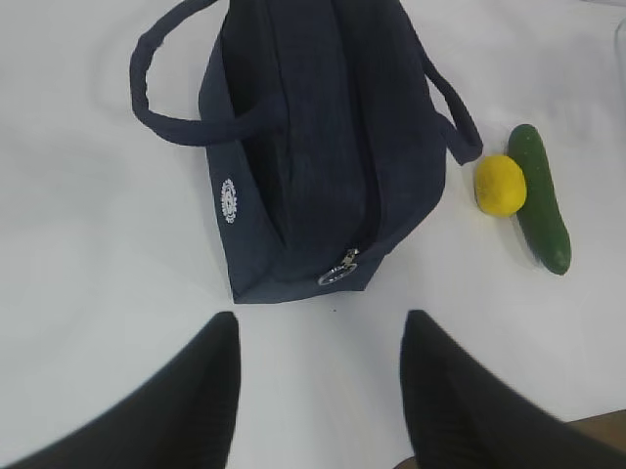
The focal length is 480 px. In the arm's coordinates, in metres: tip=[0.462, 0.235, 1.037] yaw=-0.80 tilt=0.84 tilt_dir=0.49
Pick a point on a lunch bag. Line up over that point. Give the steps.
Lunch bag: at (314, 147)
Spot straight below the gripper: (203, 408)
Gap right in the picture: about 0.034 m
Gap up in the picture: about 0.137 m
Picture right, in the arm's axes = (cos(yaw), sin(yaw)) = (cos(-0.80), sin(-0.80)) = (0.697, -0.717)
Picture up, in the arm's axes = (-sin(yaw), cos(yaw)) = (0.717, 0.697)
Move = gap right * picture right + gap up * picture up = 0.034 * (0.697, -0.717) + 0.137 * (0.717, 0.697) = (0.122, 0.071) m
New position = tip + move = (0.462, 0.235) + (0.122, 0.071) = (0.584, 0.306) m
Distance to move = sqrt(0.122^2 + 0.071^2) = 0.141 m
Lined up before the move (within 0.02 m)? 0.141 >= 0.02, so no
